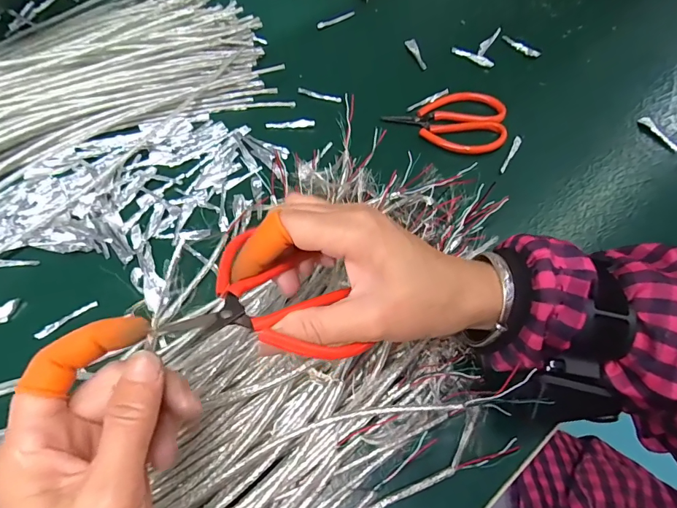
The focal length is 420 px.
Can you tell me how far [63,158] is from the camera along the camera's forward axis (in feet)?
1.28

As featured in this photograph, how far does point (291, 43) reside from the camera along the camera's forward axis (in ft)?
1.48

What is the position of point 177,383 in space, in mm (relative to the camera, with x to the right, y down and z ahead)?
(-77, 62, 202)

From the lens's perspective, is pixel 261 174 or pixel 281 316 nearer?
pixel 281 316

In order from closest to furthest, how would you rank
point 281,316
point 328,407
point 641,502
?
point 281,316 → point 328,407 → point 641,502

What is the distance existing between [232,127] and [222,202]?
8.5 centimetres

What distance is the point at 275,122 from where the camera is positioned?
0.41m

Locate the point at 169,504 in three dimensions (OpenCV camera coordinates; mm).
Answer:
(-97, 144, 242)

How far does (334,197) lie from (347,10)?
278 mm

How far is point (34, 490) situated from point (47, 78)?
0.36m

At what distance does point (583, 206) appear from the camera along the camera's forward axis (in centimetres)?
34.9

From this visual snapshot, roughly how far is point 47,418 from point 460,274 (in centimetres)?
20.2

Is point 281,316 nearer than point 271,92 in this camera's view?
Yes

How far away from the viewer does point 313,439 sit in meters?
0.25

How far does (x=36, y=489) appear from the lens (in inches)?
6.49

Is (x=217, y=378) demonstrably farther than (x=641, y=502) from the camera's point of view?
No

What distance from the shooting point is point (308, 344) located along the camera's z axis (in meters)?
0.20

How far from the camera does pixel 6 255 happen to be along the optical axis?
0.35 metres

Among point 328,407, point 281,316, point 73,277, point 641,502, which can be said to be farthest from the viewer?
point 641,502

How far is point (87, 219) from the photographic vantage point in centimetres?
35.6

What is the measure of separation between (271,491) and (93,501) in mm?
108

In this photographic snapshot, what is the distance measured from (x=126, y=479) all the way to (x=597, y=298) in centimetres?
24.5

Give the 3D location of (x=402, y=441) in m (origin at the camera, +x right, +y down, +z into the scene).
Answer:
(0.041, 0.121, 0.268)
